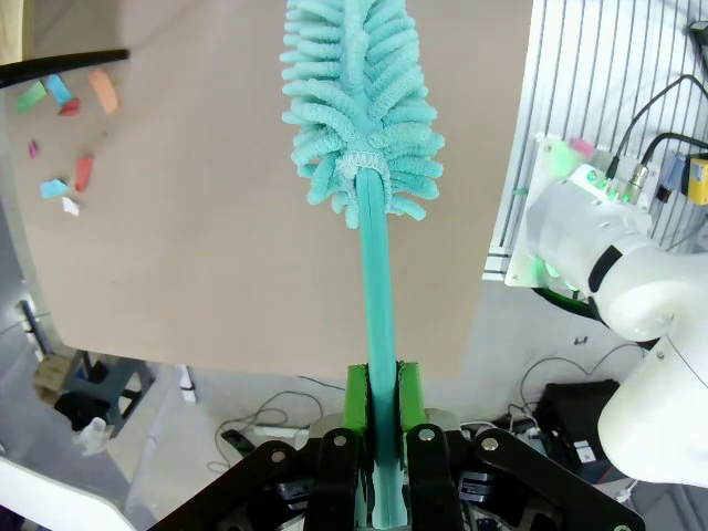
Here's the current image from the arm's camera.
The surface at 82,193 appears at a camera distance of 15.2 in.
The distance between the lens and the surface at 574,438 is 58.0 in.
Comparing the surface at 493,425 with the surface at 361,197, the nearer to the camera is the surface at 361,197.
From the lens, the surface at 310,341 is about 19.4 in away.
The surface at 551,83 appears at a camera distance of 18.2 in.
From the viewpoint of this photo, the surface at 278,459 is 3.8 in away.
